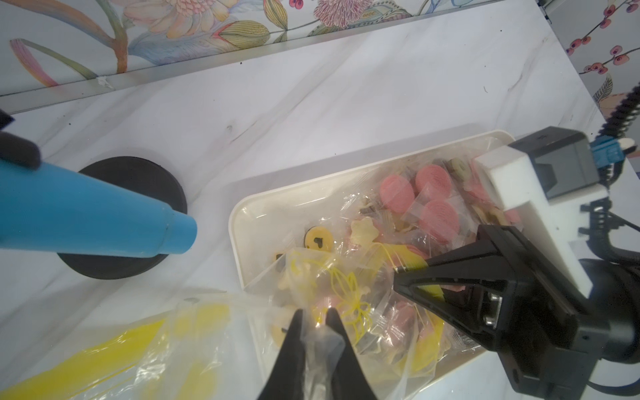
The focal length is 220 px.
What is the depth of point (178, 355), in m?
0.210
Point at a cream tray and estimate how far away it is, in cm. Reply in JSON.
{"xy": [239, 221], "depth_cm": 23.5}
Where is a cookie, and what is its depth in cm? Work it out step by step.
Pixel: (436, 216)
Edge pixels: (423, 206), (458, 233)
Apparent size = √((458 - 423)² + (233 - 206)²) = 44 px
Physical size ≈ 4.8 cm
Distance from the camera = focal length × physical size / apparent size = 220 × 4.8 / 44 = 24.0 cm
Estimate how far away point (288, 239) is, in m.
0.243
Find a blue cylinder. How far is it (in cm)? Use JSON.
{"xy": [87, 215], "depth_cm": 9.3}
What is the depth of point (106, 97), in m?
0.246
